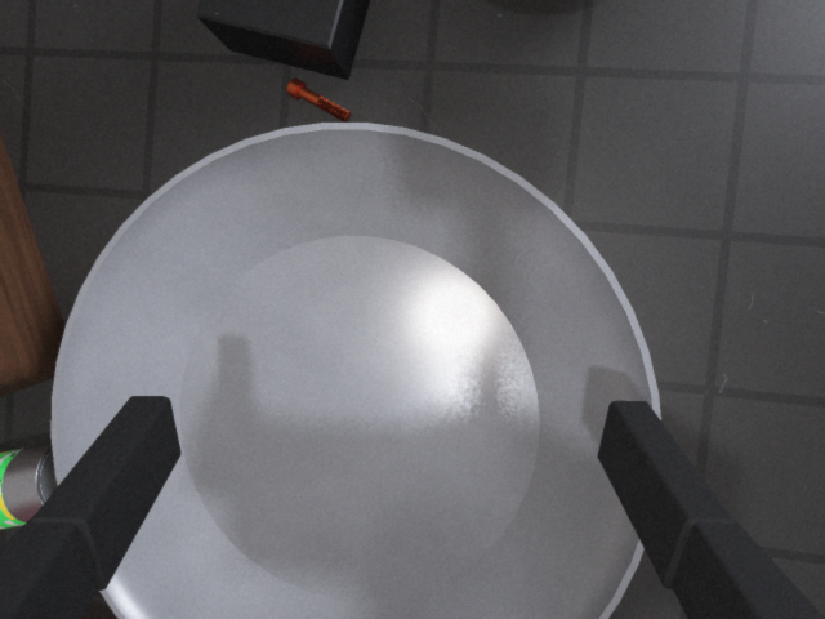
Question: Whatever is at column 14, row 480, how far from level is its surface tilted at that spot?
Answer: 21°.

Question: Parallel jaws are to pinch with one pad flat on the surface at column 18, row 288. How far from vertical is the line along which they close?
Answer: 90°.

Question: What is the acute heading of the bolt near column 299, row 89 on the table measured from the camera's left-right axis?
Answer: 30°.

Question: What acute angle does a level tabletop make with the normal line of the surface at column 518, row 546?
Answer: 61°.

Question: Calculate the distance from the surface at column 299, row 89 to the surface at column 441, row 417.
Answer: 0.120 metres.

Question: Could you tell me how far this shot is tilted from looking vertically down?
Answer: 7°.

